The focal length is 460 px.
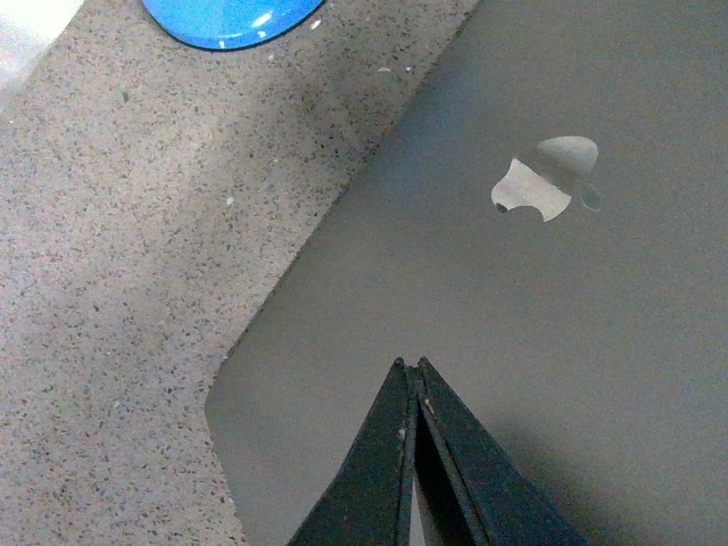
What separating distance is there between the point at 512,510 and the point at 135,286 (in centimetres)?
23.8

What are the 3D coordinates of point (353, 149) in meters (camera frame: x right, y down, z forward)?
(-0.005, -0.067, 0.235)

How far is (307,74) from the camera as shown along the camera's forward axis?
0.250 metres

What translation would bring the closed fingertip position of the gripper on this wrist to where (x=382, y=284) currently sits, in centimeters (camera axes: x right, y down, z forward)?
(-0.1, -1.6, 10.9)

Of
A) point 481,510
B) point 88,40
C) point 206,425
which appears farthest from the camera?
point 88,40

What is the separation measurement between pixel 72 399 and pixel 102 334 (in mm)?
38

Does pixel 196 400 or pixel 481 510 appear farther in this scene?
pixel 196 400

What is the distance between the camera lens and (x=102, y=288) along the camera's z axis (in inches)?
9.92

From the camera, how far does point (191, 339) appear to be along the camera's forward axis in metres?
0.234

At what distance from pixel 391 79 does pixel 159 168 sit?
140 mm

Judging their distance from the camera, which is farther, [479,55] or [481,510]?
[479,55]

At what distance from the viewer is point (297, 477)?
0.202 metres

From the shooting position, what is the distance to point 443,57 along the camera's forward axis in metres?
0.232

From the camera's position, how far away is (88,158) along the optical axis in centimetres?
27.3

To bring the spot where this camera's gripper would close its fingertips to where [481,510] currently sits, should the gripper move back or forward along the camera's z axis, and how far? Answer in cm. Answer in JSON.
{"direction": "back", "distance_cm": 4.1}

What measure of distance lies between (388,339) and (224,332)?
86 millimetres

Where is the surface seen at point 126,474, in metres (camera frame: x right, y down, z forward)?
(-0.119, 0.098, 0.226)

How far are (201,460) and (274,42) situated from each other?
0.750 feet

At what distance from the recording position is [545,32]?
0.222 m

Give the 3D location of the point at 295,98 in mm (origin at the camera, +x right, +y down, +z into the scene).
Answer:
(-37, -100, 249)

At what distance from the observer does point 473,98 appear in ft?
0.731

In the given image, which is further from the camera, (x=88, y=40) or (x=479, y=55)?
(x=88, y=40)

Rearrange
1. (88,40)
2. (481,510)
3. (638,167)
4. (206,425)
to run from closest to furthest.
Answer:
(481,510)
(638,167)
(206,425)
(88,40)

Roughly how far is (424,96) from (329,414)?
0.162m

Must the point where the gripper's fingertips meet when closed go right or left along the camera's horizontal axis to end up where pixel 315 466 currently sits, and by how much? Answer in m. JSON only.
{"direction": "left", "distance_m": 0.031}

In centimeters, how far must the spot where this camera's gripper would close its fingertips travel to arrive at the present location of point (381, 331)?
10.4

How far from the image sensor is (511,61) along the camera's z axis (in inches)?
8.76
